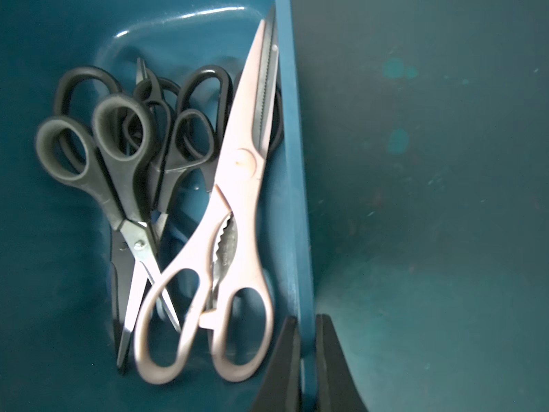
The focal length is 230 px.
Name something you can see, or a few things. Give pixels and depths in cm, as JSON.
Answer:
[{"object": "pink-handled shears", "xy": [237, 160], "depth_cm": 12.3}]

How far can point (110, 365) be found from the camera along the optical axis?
0.459 feet

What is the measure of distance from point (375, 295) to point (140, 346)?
13.6 cm

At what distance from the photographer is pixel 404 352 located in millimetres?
134

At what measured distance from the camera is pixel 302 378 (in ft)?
0.229

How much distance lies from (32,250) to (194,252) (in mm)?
78

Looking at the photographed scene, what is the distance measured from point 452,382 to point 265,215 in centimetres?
14.4

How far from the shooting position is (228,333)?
0.143 m

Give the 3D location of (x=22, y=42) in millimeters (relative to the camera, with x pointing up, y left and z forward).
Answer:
(76, 125, 125)

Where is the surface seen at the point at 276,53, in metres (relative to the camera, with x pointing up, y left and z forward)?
(0.072, -0.001, 0.117)

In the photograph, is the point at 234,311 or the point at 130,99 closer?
the point at 130,99

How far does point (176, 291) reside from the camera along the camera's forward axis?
0.142 m

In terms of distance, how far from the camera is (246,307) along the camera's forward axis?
143mm

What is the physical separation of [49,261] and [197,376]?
9.9cm

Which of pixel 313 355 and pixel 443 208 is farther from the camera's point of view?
pixel 443 208

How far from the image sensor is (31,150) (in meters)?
0.127

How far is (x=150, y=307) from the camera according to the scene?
132mm
